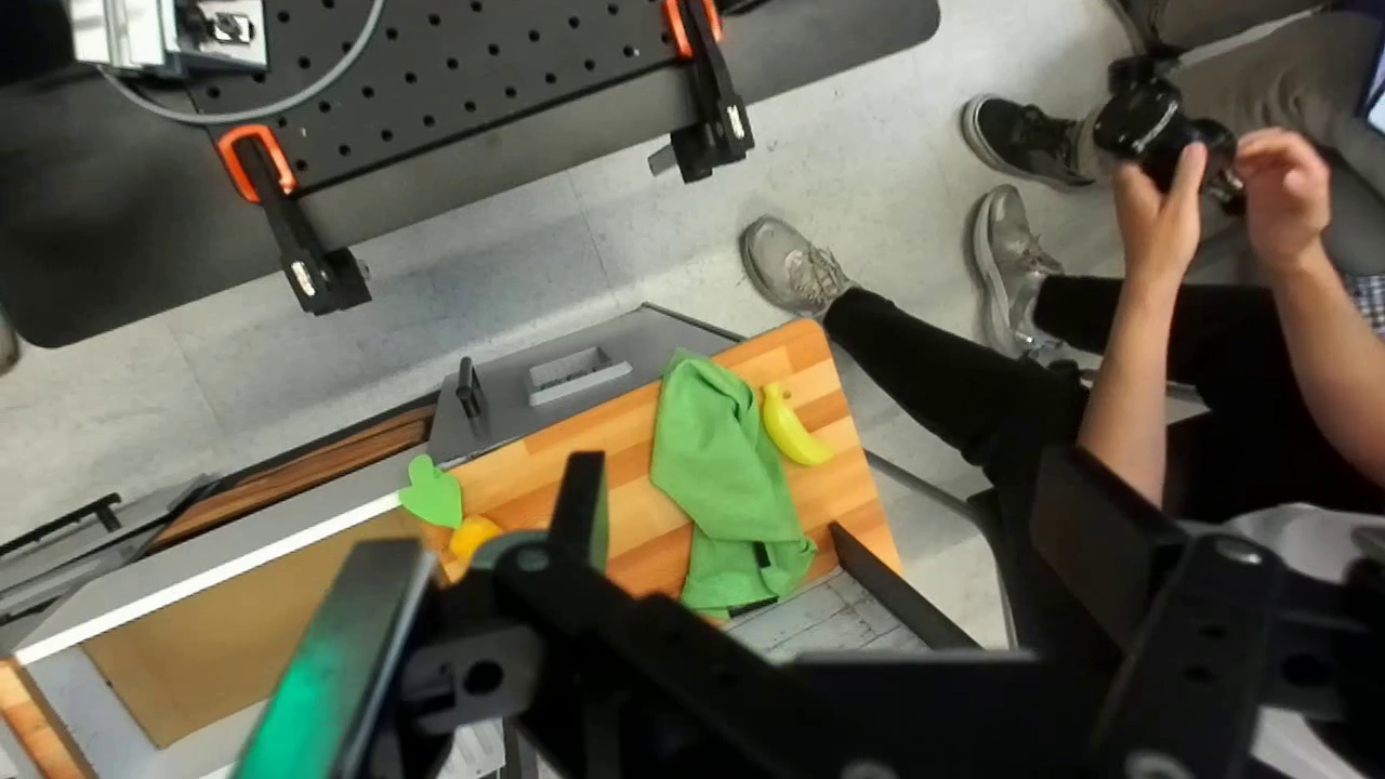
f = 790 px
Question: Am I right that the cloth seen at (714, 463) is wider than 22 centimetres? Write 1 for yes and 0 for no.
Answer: 0

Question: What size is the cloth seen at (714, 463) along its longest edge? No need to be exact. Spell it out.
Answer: Twenty-five centimetres.

